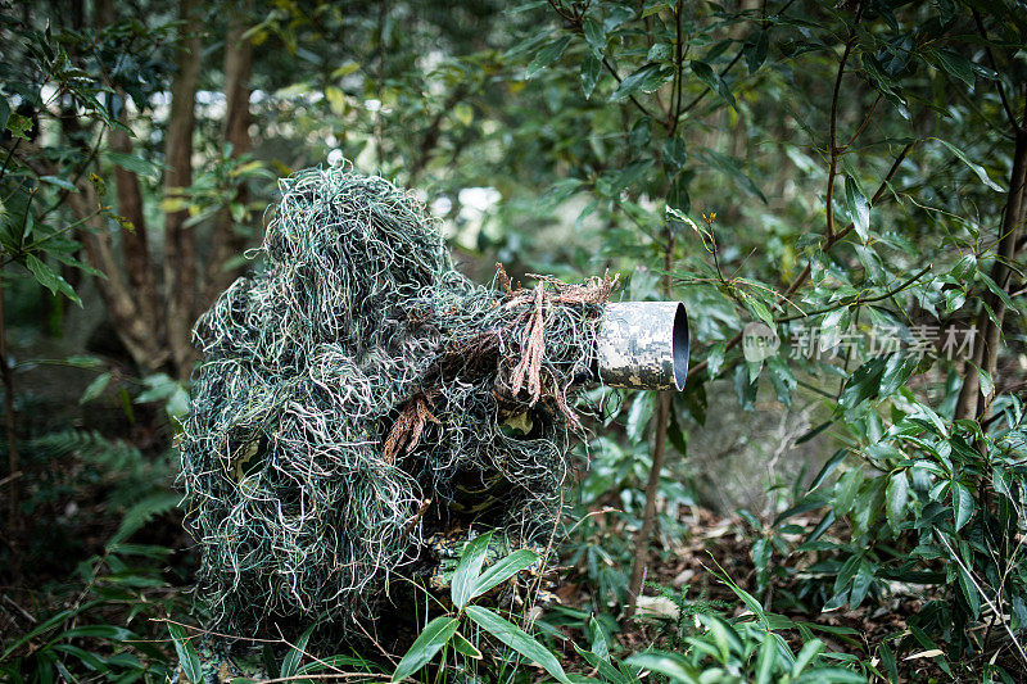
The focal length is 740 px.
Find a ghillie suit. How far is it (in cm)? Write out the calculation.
Location: (371, 406)
Edges: (213, 625), (502, 271)
Size in pixels = sqrt((502 - 213)**2 + (625 - 271)**2) = 457 px
Actual size ~ 75.8 cm
Distance = focal length * actual size / size in pixels = 740 * 75.8 / 457 = 122.7 cm
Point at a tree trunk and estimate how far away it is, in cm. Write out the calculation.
Location: (655, 469)
Edges: (628, 615), (670, 234)
Size in pixels = sqrt((670 - 628)**2 + (615 - 234)**2) = 383 px
Actual size ~ 82.7 cm
Distance = focal length * actual size / size in pixels = 740 * 82.7 / 383 = 159.8 cm
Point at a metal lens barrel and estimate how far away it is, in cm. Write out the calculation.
Location: (643, 345)
Edges: (596, 353), (687, 339)
Size in pixels = sqrt((687 - 596)**2 + (353 - 339)**2) = 92 px
Actual size ~ 14.1 cm
Distance = focal length * actual size / size in pixels = 740 * 14.1 / 92 = 113.4 cm
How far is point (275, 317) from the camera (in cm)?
127.8
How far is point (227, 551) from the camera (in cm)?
117.7
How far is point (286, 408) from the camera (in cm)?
114.0
